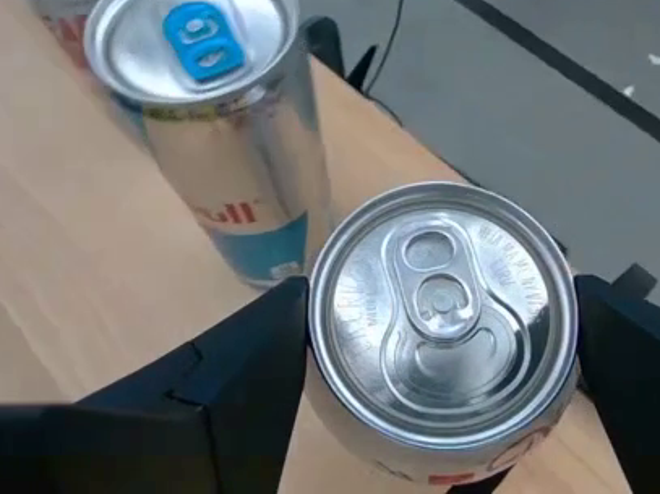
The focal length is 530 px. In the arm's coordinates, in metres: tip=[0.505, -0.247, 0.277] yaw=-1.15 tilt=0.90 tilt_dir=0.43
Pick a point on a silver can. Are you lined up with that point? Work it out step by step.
Silver can: pixel (443, 300)
Going straight down, the gripper lands at: (447, 294)
Offset right in the image ≈ -0.001 m
Offset up in the image ≈ -0.003 m
Image right, in the arm's axes = (cos(yaw), sin(yaw)) = (cos(-1.15), sin(-1.15)) = (0.408, -0.913)
Image up, in the arm's axes = (-sin(yaw), cos(yaw)) = (0.913, 0.408)
Move = offset right × image right + offset up × image up = -0.001 × (0.408, -0.913) + (-0.003) × (0.913, 0.408) = (-0.003, 0.000) m
Goal = tip + move = (0.505, -0.247) + (-0.003, 0.000) = (0.502, -0.247) m
Length of the move = √((-0.003)² + 0.000²) = 0.003 m
Lined up (within 0.02 m)? 0.003 < 0.02, so yes
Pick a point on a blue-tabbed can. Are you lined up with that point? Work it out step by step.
Blue-tabbed can: pixel (203, 47)
Going straight down, the gripper lands at: (447, 294)
Offset right in the image ≈ -0.058 m
Offset up in the image ≈ 0.060 m
Image right, in the arm's axes = (cos(yaw), sin(yaw)) = (cos(-1.15), sin(-1.15)) = (0.408, -0.913)
Image up, in the arm's axes = (-sin(yaw), cos(yaw)) = (0.913, 0.408)
Move = offset right × image right + offset up × image up = -0.058 × (0.408, -0.913) + 0.060 × (0.913, 0.408) = (0.031, 0.077) m
Goal = tip + move = (0.505, -0.247) + (0.031, 0.077) = (0.536, -0.170) m
Length of the move = √(0.031² + 0.077²) = 0.083 m
Lined up (within 0.02 m)? 0.083 ≥ 0.02, so no
